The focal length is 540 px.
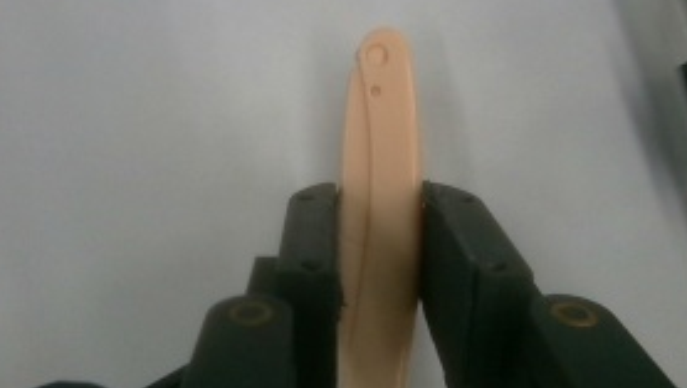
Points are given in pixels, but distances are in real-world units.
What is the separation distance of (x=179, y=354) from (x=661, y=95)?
0.131 m

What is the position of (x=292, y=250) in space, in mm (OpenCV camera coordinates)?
(-7, 8, 77)

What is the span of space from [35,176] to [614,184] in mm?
140

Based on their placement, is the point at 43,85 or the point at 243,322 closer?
the point at 243,322

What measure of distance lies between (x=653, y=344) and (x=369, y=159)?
0.281 feet

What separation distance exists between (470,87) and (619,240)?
0.050 metres

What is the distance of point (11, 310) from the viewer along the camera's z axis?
0.415 feet

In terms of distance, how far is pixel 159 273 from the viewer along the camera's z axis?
0.127 metres

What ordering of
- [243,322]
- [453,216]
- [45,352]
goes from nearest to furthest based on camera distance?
[243,322] → [453,216] → [45,352]

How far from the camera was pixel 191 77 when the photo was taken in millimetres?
130

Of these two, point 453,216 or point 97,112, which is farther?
point 97,112

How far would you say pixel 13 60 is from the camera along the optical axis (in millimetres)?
130

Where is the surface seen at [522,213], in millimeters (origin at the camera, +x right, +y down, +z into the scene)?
(42, 5, 129)

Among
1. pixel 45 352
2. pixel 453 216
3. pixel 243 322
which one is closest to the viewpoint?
pixel 243 322

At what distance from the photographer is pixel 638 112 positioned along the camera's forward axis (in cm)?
13.0

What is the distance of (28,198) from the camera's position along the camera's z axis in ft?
0.420

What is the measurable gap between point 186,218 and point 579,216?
9.4 cm

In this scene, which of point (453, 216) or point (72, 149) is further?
point (72, 149)

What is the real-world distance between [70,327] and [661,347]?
0.140 metres

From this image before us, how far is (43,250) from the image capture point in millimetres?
127

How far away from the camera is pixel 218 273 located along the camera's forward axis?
0.127 meters

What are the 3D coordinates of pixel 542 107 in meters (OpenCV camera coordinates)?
(0.048, -0.021, 0.130)

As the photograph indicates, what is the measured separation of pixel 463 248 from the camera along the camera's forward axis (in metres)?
0.077
